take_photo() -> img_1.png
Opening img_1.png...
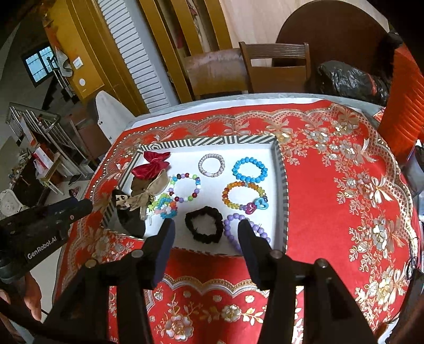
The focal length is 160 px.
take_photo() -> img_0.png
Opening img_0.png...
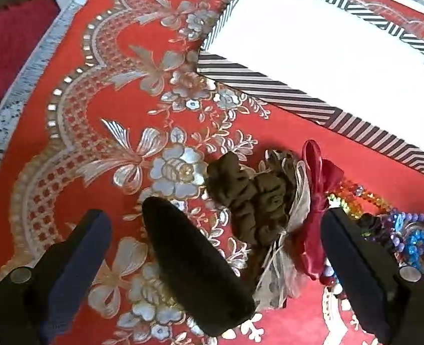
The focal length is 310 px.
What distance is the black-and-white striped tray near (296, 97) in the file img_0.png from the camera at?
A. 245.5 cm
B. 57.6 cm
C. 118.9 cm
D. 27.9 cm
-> D
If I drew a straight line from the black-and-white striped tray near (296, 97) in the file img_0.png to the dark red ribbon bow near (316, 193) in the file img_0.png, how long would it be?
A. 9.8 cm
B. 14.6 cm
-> A
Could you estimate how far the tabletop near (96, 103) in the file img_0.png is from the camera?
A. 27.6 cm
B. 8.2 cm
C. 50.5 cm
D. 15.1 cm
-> A
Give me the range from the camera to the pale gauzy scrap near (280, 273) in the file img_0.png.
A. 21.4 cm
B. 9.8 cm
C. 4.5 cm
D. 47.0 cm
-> A
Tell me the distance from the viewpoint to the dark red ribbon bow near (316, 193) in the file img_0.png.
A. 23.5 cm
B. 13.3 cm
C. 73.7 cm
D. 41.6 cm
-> A
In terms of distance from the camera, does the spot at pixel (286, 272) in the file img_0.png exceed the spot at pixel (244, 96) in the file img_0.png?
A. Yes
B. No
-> B
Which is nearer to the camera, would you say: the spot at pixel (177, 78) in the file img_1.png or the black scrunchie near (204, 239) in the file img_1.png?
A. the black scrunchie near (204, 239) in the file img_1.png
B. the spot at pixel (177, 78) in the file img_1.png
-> A
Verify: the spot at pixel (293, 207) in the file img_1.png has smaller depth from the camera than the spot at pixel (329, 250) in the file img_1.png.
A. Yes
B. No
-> B
